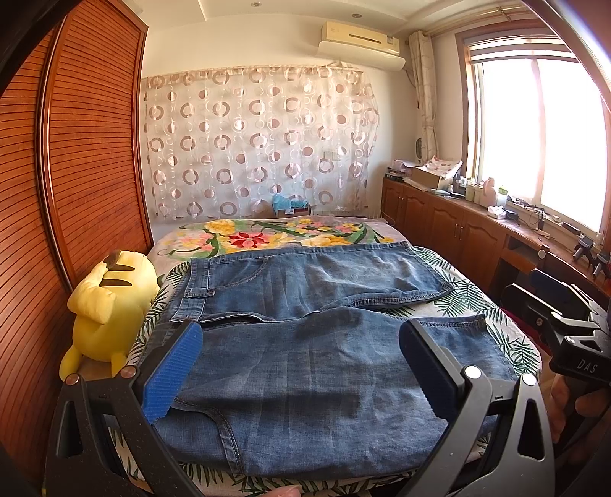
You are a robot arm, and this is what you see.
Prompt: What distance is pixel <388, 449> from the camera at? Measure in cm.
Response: Roughly 15.5 centimeters

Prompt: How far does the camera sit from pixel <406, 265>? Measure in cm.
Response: Roughly 49.9 centimeters

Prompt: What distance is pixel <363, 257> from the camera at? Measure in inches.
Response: Roughly 20.9 inches

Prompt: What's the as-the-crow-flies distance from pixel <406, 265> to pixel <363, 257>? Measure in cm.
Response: Roughly 10.4 centimeters

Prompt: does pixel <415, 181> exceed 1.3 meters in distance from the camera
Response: Yes

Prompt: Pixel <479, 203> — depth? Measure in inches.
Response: Roughly 54.5 inches

